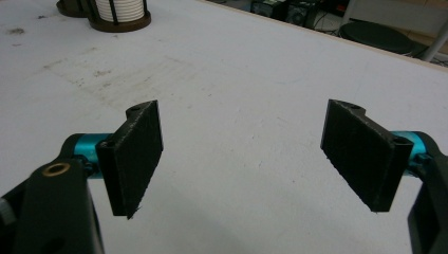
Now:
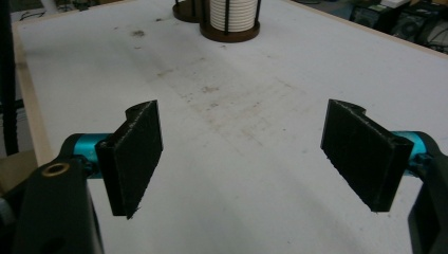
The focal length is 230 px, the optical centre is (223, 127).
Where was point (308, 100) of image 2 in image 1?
[193, 69]
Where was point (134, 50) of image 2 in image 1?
[13, 47]
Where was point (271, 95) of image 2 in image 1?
[161, 70]
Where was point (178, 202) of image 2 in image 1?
hidden
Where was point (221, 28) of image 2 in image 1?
[110, 19]
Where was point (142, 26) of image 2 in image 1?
[21, 24]
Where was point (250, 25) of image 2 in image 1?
[140, 15]
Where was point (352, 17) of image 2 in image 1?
[252, 11]
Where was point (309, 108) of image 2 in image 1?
[194, 75]
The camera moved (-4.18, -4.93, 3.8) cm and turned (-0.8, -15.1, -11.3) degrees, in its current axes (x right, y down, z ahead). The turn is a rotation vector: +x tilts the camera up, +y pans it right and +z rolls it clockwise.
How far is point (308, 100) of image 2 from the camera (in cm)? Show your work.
In image 1: (193, 69)
Lens distortion: small
Corrected for the turn = (193, 69) rotated by (0.8, 15.1, 11.3) degrees = (266, 66)
Parallax in x = 266 − 308 = -42 px
Pixels from centre = 266 − 223 = 43 px
Depth = (focal length × move right − pixels from centre × move ahead) ÷ parallax = (230 × (-4.18) − 43 × 3.8) ÷ (-42) = (-961.4 − 163.4) ÷ (-42) = -1124.8 ÷ (-42) = 26.8 cm
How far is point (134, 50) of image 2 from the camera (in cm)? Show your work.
In image 1: (13, 47)
Lens distortion: small
Corrected for the turn = (13, 47) rotated by (0.8, 15.1, 11.3) degrees = (119, 29)
Parallax in y = 29 − 50 = -21 px
Pixels from centre = 29 − 127 = -98 px
Depth = (focal length × move down − pixels from centre × move ahead) ÷ parallax = (230 × (-4.93) − (-98) × 3.8) ÷ (-21) = (-1133.9 − (-372.4)) ÷ (-21) = -761.5 ÷ (-21) = 36.3 cm
